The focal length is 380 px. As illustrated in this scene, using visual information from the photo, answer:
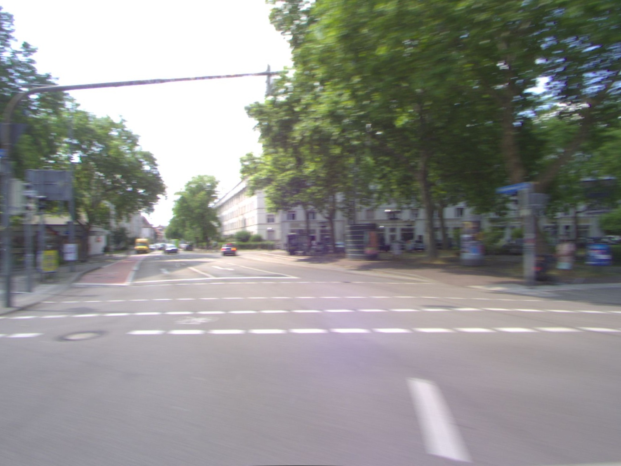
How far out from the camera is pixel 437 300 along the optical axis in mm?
10065

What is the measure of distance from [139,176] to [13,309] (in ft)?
125

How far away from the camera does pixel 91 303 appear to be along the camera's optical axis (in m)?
10.2

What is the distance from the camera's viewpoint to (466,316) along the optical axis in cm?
785

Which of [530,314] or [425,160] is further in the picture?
[425,160]

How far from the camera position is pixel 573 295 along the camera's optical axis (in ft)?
37.5

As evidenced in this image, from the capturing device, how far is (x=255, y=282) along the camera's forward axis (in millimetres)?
14719

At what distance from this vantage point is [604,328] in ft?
22.2

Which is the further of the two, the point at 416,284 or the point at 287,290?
the point at 416,284

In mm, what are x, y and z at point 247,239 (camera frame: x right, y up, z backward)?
(-11990, -1212, -71853)

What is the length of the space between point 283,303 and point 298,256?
30.1 metres

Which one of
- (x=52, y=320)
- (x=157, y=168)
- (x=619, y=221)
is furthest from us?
(x=157, y=168)

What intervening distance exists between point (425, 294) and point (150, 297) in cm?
824

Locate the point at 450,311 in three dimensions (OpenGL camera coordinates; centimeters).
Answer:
(304, -165, -843)

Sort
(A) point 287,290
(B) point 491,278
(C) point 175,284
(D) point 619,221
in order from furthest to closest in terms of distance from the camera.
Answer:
(D) point 619,221 → (B) point 491,278 → (C) point 175,284 → (A) point 287,290

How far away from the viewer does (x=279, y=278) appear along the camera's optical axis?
54.5ft

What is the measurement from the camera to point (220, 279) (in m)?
16.2

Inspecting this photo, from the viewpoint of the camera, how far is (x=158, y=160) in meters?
46.7

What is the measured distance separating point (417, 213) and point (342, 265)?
138 feet

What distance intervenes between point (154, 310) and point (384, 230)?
65.3m

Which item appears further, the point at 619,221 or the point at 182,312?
the point at 619,221

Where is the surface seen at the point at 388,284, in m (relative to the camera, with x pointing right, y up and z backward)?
(2.98, -1.90, -14.74)

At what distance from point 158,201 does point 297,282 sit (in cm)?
3919
